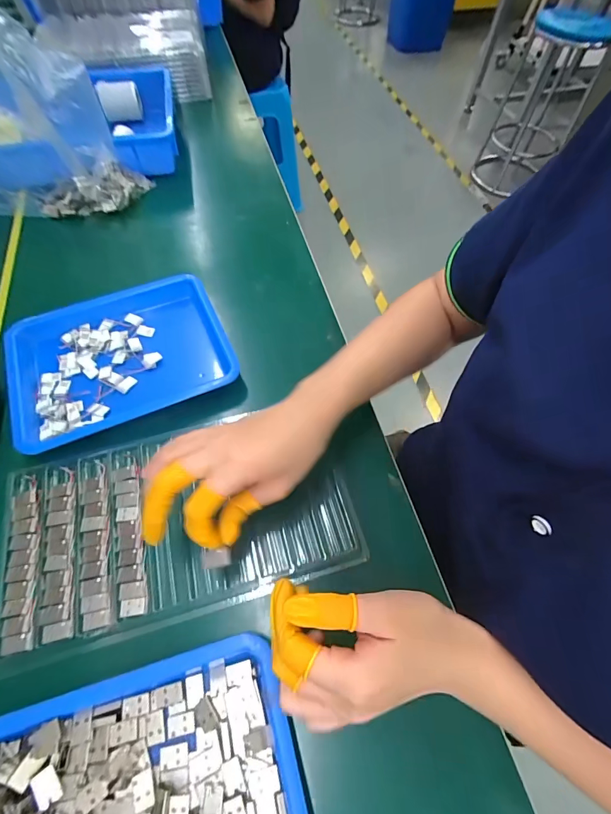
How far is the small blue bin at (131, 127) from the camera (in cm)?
61.7
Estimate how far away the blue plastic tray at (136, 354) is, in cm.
40.0
